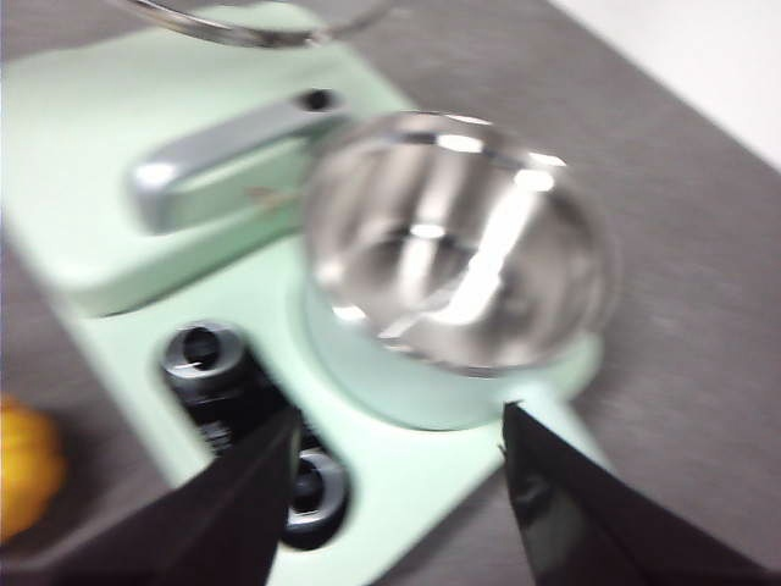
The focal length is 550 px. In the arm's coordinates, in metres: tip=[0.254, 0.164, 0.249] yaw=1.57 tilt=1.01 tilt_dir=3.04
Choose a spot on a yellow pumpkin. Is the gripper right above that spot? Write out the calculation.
Yellow pumpkin: pixel (33, 463)
Spot straight below the gripper: (339, 568)
Offset right in the picture ~ -0.154 m
Offset up in the picture ~ 0.044 m
Picture right, in the arm's axes = (cos(yaw), sin(yaw)) = (cos(1.57), sin(1.57)) = (0.001, 1.000)
Picture up, in the arm's axes = (-sin(yaw), cos(yaw)) = (-1.000, 0.001)
Move = offset right * picture right + offset up * picture up = -0.154 * (0.001, 1.000) + 0.044 * (-1.000, 0.001) = (-0.044, -0.154) m
New position = tip + move = (0.254, 0.164) + (-0.044, -0.154) = (0.210, 0.010) m
Length of the move = sqrt((-0.044)**2 + (-0.154)**2) = 0.160 m
Lined up (within 0.02 m)? 0.160 >= 0.02, so no
